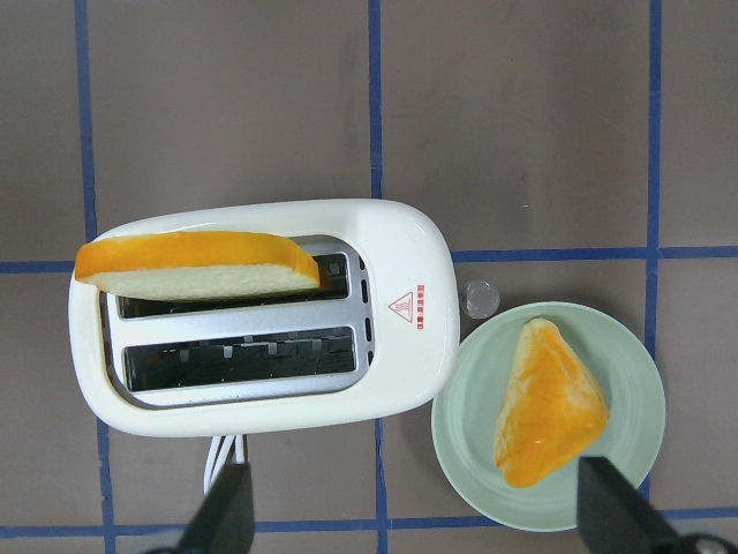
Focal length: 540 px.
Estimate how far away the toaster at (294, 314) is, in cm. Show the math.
Real size ≈ 21.7 cm
Endpoints: (71, 336), (456, 299)
Size in pixels = √((456 - 71)² + (336 - 299)²) = 387 px
Depth = focal length · real size / size in pixels = 540 · 21.7 / 387 = 30.3 cm
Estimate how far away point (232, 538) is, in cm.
12.5
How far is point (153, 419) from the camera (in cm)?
29.8
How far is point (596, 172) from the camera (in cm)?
45.7
